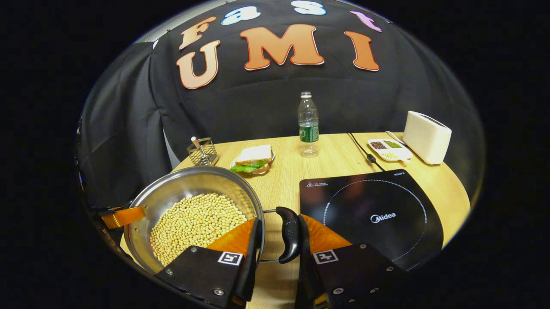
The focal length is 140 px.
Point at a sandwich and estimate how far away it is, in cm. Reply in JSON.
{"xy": [252, 161], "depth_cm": 42.3}
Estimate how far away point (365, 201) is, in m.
0.20
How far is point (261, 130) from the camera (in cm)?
68.9
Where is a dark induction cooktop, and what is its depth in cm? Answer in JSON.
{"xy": [373, 206], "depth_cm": 18.2}
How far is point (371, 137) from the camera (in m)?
0.49
